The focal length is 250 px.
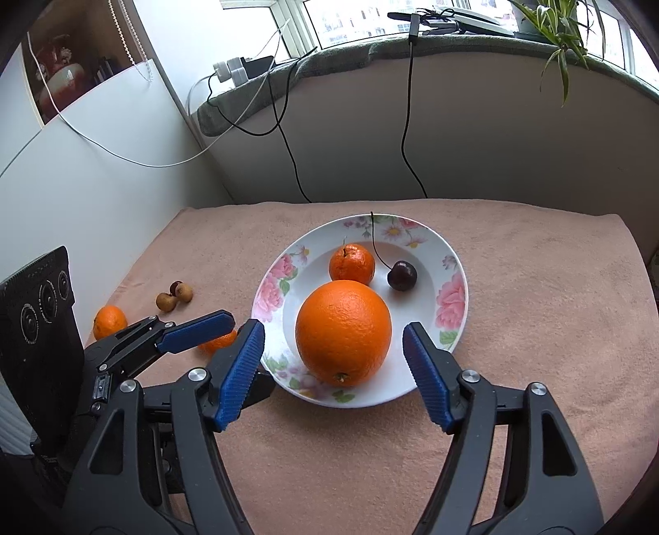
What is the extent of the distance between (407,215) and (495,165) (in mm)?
210

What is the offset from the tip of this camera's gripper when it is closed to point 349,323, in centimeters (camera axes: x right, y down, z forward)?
(0.9, -0.1, 0.9)

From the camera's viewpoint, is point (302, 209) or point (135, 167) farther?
point (135, 167)

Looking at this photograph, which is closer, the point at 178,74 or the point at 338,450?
the point at 338,450

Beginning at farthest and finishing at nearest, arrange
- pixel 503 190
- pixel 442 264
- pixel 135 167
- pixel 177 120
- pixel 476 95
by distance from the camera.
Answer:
1. pixel 177 120
2. pixel 135 167
3. pixel 503 190
4. pixel 476 95
5. pixel 442 264

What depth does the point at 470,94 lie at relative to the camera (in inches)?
10.41

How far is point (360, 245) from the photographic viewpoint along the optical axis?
22.5 centimetres

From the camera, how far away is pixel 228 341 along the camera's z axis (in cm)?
21.2

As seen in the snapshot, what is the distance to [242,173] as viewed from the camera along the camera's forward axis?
559 millimetres

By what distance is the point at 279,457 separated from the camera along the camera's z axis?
0.476 feet

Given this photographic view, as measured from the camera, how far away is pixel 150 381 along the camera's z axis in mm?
225

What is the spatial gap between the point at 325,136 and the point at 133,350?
0.414 metres

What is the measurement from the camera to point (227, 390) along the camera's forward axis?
70mm

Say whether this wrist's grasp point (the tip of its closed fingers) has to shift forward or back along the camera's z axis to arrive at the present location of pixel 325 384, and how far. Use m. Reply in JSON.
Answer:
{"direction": "forward", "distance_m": 0.031}

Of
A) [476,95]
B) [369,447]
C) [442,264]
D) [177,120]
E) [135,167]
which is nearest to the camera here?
[369,447]

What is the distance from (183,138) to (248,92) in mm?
233

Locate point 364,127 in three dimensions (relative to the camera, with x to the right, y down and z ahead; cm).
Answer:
(5.4, -21.5, 36.9)

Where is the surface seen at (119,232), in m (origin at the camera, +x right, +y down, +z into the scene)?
(-0.437, -0.057, 0.384)

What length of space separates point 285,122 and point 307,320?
39.6cm

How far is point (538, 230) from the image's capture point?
0.663 feet

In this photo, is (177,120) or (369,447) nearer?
(369,447)

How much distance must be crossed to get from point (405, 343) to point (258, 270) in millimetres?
224

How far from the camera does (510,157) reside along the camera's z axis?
0.995 feet

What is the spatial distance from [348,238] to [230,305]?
154mm

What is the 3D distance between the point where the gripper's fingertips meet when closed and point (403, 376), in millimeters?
62

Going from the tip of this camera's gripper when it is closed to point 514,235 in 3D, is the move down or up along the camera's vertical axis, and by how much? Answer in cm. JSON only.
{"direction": "up", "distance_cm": 6.2}

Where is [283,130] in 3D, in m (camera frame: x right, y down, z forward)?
(-0.090, -0.243, 0.425)
